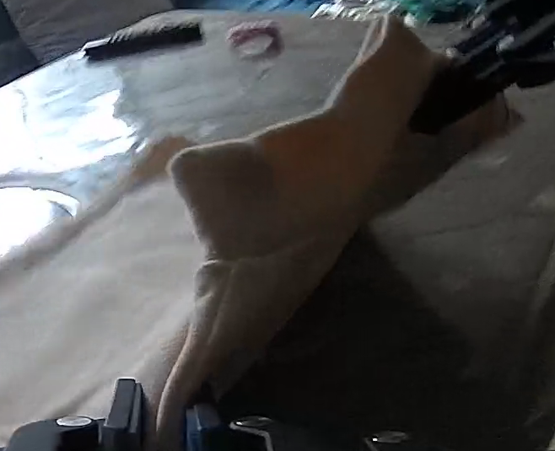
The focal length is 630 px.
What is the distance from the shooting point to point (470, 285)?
326 mm

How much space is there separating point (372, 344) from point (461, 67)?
0.455 feet

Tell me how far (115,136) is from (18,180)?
3.92 inches

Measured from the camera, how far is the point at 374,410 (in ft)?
0.862

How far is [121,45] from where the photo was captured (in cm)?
81.6

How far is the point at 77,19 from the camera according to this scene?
2.129 m

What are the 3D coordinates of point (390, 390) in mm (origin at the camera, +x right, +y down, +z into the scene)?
(53, 73, 271)

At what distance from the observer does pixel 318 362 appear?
29.3 centimetres

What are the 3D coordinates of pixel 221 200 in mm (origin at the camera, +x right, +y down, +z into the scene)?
(-17, -8, 192)

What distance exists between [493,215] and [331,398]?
0.175m

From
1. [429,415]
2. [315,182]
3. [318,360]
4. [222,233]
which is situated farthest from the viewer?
[318,360]

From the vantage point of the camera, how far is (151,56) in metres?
0.777

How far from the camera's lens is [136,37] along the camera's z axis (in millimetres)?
817

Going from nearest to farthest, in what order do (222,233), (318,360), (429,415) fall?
1. (222,233)
2. (429,415)
3. (318,360)

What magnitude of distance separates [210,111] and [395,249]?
281 mm

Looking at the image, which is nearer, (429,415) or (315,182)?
(315,182)

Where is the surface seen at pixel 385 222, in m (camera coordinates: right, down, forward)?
(0.068, -0.002, 0.385)

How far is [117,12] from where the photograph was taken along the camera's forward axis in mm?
2217

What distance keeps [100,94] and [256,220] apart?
53.5 cm

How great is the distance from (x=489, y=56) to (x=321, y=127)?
74mm

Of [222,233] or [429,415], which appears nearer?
[222,233]

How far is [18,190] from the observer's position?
19.42 inches
